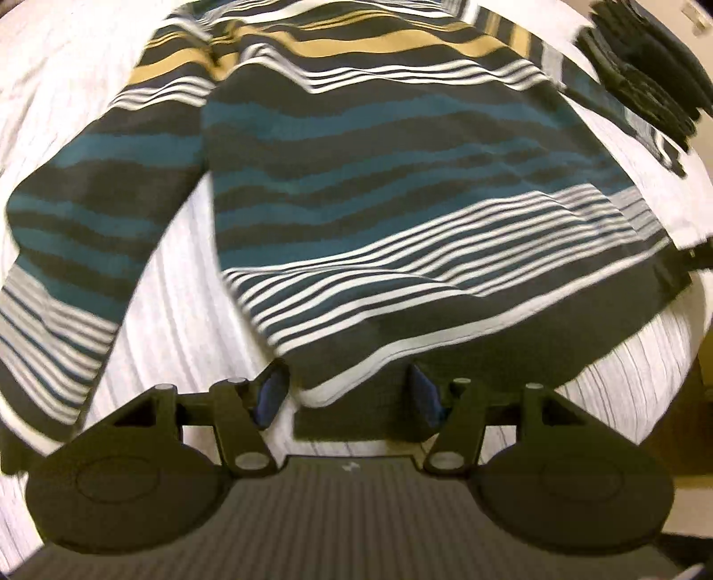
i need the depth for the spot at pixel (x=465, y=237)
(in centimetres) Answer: 19.4 cm
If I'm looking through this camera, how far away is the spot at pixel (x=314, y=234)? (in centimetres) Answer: 18.0 cm
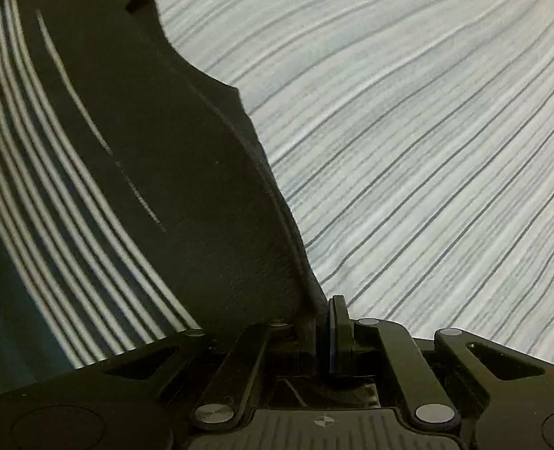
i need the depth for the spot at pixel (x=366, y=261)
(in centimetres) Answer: 16.8 cm
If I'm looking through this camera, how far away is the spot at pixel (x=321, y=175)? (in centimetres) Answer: 17.7 cm
